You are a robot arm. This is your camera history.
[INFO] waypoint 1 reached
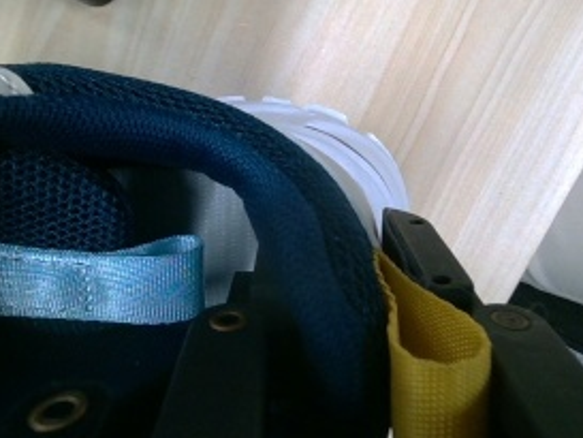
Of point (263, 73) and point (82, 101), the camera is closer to point (82, 101).
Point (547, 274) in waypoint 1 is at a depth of 34.9 cm.
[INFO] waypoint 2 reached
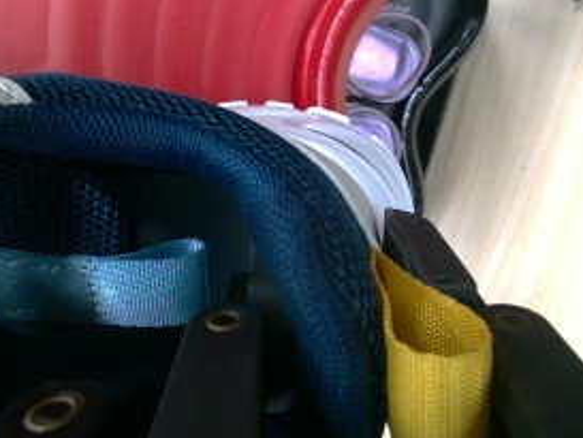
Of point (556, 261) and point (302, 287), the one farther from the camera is point (556, 261).
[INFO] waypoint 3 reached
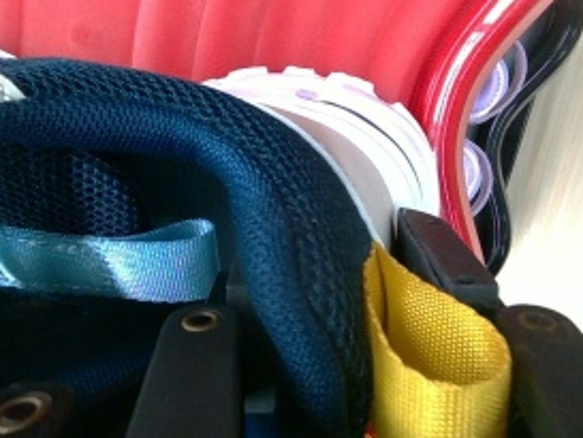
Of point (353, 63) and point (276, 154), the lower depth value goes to point (276, 154).
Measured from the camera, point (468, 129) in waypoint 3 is 33.0 cm away.
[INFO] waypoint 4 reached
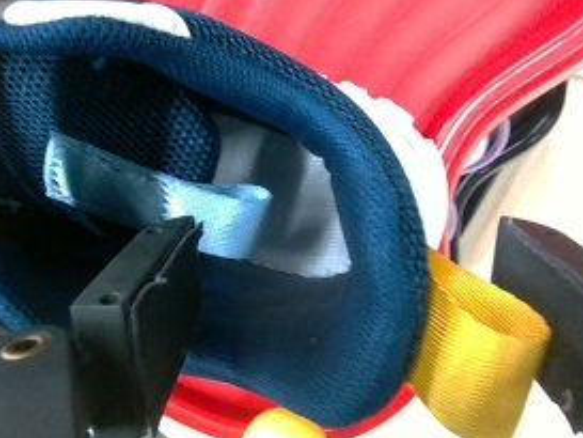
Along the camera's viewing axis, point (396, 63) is 17.1 cm out.
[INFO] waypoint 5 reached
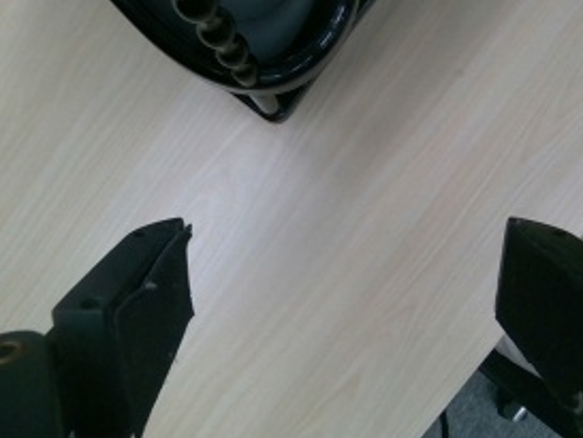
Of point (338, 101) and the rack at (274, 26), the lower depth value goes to the rack at (274, 26).
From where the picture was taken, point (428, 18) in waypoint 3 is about 14.4 cm away.
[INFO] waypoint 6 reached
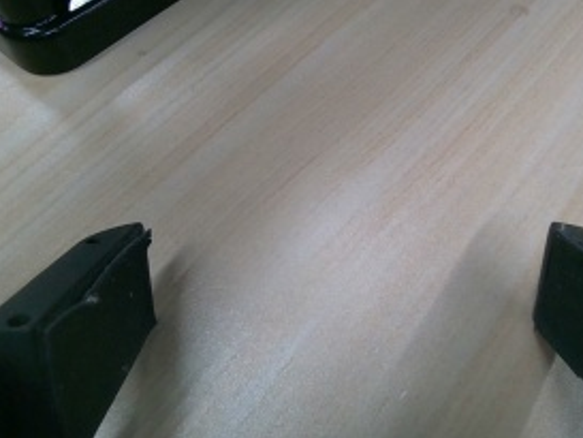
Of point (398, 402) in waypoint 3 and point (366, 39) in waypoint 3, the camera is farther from point (366, 39) in waypoint 3.
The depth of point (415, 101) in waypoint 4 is 17.2 cm.
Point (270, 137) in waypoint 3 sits 8.7 cm from the camera.
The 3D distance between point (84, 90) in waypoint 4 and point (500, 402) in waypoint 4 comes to 9.5 cm.
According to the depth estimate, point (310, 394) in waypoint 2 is 7.7 cm from the camera.
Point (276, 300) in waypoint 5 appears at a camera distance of 37.4 cm.
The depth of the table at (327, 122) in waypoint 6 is 12.6 cm.
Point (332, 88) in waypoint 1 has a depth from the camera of 22.3 cm.
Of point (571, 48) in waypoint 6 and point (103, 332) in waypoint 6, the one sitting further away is point (571, 48) in waypoint 6.
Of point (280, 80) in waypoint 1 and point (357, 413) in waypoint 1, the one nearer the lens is point (357, 413) in waypoint 1.
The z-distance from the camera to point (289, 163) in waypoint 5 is 36.6 cm.
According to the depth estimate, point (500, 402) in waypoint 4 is 7.3 cm from the camera.
